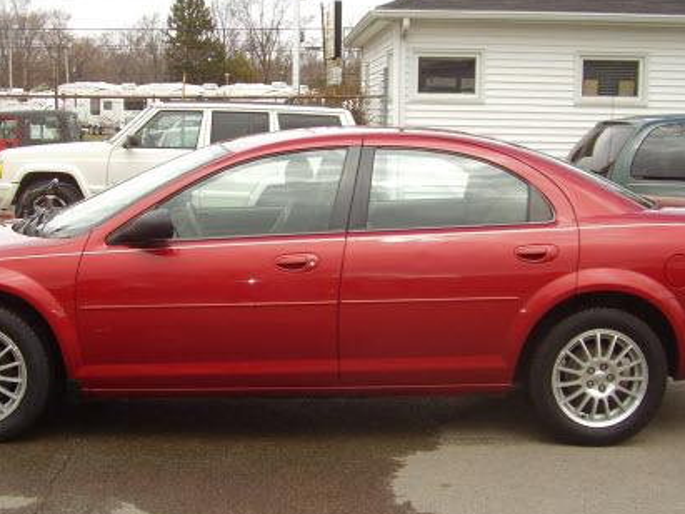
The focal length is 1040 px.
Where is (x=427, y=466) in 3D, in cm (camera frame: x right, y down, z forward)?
(41, 102, 508)

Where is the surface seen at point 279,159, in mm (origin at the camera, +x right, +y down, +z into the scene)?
(-327, -502, 5369)

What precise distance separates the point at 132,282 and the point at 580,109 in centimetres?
1443

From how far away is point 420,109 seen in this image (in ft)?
58.5

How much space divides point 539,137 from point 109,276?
14.1 metres

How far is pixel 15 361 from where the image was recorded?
5141 mm

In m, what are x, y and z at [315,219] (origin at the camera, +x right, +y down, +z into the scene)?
(-0.14, -0.19, 5.26)

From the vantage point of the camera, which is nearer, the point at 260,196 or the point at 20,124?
the point at 260,196

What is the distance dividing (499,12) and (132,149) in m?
7.41

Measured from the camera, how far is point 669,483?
16.1ft

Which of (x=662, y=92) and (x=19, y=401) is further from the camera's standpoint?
(x=662, y=92)

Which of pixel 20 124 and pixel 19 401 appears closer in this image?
pixel 19 401

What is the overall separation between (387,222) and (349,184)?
0.92 feet

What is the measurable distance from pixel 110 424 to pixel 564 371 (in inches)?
95.8

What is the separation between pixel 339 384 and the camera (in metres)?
5.22

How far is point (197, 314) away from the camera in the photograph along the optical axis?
5.07 meters

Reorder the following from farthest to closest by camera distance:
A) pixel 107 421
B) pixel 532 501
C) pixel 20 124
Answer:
1. pixel 20 124
2. pixel 107 421
3. pixel 532 501

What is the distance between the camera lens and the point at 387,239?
5.20 meters

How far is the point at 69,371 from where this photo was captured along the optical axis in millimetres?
5124

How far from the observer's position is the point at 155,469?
492 cm

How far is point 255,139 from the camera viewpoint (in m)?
5.70

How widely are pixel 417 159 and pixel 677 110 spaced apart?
14.2 meters

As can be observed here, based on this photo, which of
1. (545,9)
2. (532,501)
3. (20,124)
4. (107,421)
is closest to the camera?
(532,501)
